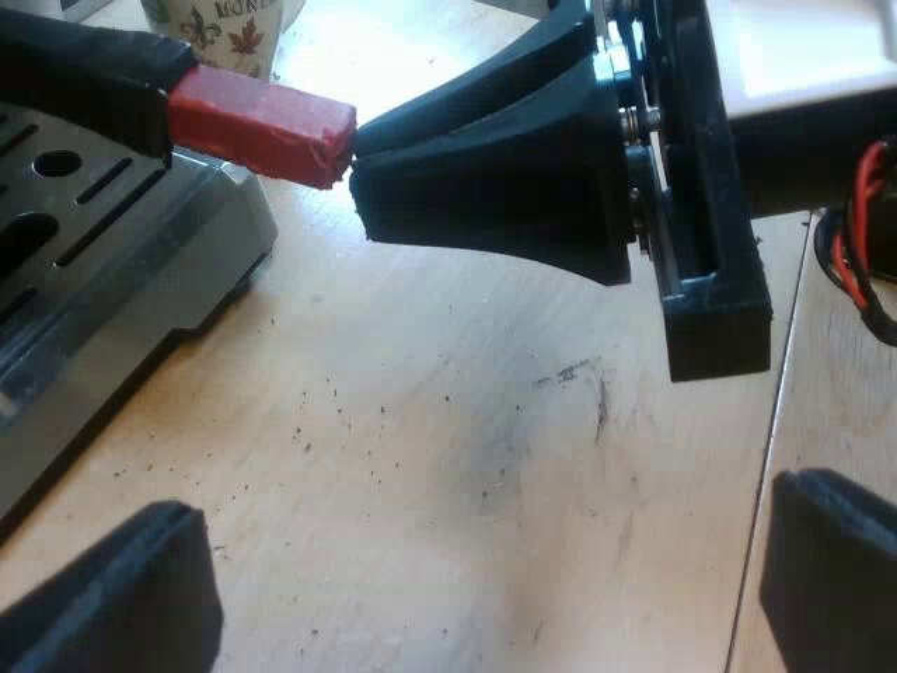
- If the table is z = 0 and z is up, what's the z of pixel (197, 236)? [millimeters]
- approximately 48 millimetres
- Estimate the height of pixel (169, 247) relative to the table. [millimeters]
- approximately 51 millimetres
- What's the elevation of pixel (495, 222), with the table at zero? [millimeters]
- approximately 155 millimetres
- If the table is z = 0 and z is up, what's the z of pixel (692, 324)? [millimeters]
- approximately 174 millimetres
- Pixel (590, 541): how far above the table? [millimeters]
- approximately 0 millimetres
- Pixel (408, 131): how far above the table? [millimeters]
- approximately 151 millimetres
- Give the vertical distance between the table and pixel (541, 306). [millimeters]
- approximately 0 millimetres
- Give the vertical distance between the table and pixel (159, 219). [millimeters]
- approximately 55 millimetres
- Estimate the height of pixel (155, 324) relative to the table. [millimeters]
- approximately 33 millimetres
